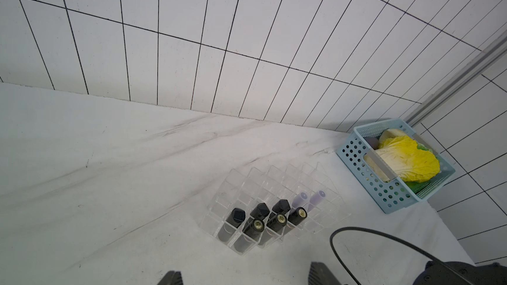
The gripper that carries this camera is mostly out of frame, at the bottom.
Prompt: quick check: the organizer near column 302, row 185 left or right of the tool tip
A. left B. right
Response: B.

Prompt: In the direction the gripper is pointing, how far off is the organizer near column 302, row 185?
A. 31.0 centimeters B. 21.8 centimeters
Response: A.

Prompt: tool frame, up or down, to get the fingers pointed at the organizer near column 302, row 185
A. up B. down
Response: B.

